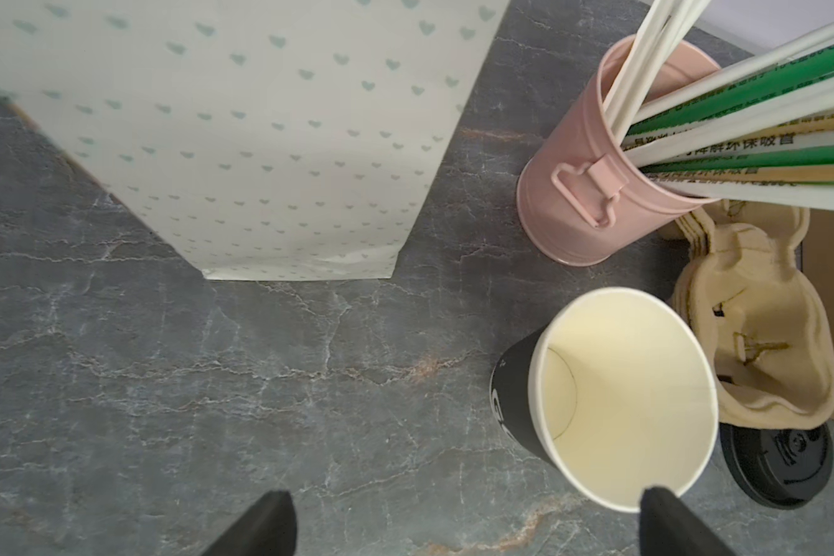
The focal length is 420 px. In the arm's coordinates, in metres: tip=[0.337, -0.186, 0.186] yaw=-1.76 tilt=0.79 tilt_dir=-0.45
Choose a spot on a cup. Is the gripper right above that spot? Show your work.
Cup: pixel (622, 394)
Spot straight below the gripper: (378, 452)
Error right in the picture ≈ 0.131 m
Error up in the picture ≈ 0.031 m
Picture right, in the arm's axes = (cos(yaw), sin(yaw)) = (cos(-1.76), sin(-1.76)) = (-0.188, -0.982)
Picture up, in the arm's axes = (-sin(yaw), cos(yaw)) = (0.982, -0.188)
Move = error right × picture right + error up × picture up = 0.131 × (-0.188, -0.982) + 0.031 × (0.982, -0.188) = (0.006, -0.134) m
Target = tip + move = (0.337, -0.186) + (0.006, -0.134) = (0.343, -0.320) m
Length of the move = √(0.006² + (-0.134)²) = 0.134 m
Lined up (within 0.02 m)? 0.134 ≥ 0.02, so no
